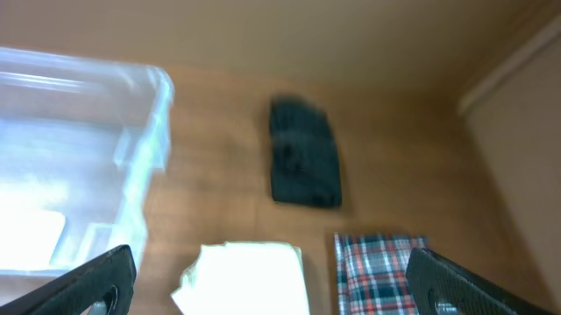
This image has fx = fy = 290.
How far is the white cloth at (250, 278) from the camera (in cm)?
36.4
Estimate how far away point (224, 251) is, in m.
0.349
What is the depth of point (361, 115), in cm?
61.5
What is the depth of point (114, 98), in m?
0.433
